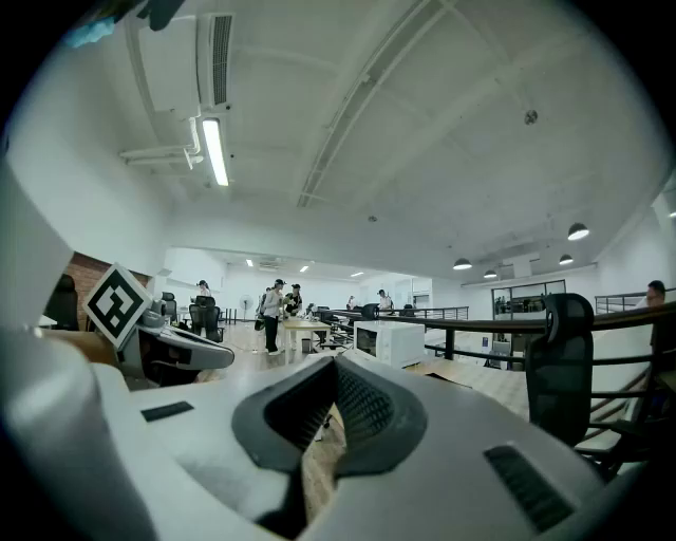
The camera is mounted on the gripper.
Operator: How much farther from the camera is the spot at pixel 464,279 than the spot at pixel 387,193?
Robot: The gap is 2.10 meters.
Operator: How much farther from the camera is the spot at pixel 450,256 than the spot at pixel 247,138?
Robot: The gap is 3.14 meters.
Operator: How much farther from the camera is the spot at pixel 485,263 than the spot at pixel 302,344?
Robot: The gap is 1.43 meters.
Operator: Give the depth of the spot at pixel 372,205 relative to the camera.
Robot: The spot at pixel 372,205 sits about 3.48 meters away.
